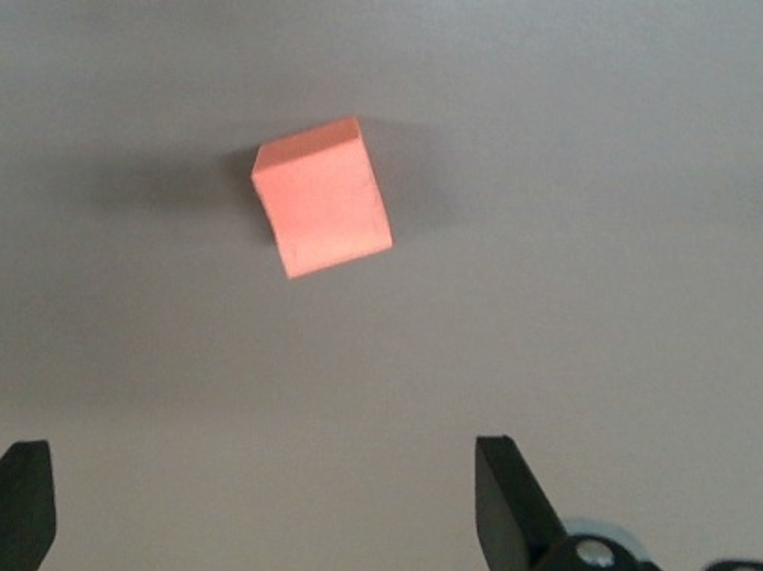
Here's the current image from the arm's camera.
Input: Is the small matte orange foam cube within a radius of 30 cm around the gripper fingertips? Write 1 for yes and 0 for no.
Output: 1
